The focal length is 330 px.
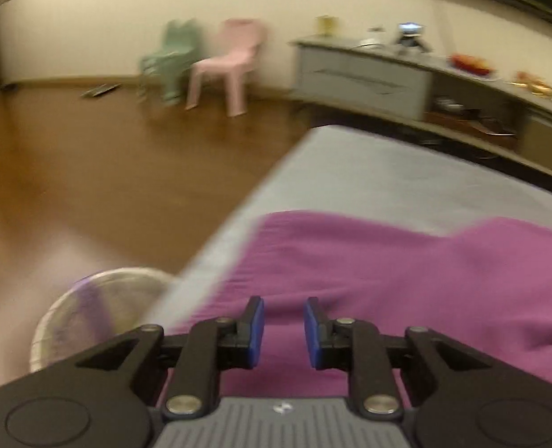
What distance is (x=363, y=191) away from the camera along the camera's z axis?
1.324 ft

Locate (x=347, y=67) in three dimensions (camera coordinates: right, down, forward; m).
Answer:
(0.325, -0.719, 1.390)

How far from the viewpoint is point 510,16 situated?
3.615 ft

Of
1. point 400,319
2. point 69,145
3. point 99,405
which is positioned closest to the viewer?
point 99,405

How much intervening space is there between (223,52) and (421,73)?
1314mm

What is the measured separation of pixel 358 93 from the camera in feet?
4.732

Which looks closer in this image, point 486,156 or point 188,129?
point 486,156

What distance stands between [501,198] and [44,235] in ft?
4.485

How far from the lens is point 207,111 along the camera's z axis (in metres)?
1.873

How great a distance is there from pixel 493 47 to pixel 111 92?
2668mm

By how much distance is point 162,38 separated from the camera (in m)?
2.068

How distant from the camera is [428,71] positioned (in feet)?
4.028

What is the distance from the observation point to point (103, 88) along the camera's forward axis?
235.1cm

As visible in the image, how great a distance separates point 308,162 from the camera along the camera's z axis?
456 millimetres

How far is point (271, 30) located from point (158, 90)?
38.64 inches

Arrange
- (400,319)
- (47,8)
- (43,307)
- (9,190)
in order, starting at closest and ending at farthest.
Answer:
(400,319)
(43,307)
(9,190)
(47,8)

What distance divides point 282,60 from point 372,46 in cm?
65.1

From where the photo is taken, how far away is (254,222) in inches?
13.75

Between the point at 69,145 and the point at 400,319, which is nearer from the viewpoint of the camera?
the point at 400,319

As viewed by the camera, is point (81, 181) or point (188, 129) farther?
point (188, 129)

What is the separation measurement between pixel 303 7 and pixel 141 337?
6.450ft

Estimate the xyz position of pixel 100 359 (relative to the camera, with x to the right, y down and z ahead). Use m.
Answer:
(-0.048, 0.037, 0.076)

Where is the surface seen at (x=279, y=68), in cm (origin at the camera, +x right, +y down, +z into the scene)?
(2.0, -96.1, 190.2)
